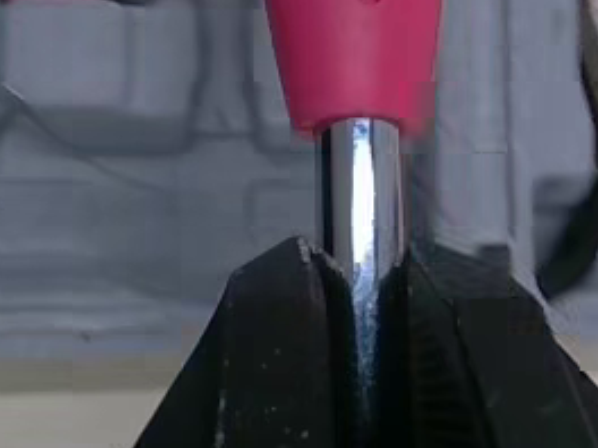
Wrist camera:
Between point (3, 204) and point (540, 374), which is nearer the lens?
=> Point (540, 374).
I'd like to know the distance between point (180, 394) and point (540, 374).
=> 3.0 centimetres.
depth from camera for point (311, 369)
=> 6.9 centimetres.
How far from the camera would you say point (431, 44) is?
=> 10.7 centimetres.
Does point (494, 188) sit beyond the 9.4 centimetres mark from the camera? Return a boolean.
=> True
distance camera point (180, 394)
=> 7.6 centimetres.
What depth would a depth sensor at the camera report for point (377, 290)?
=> 9.5 centimetres.
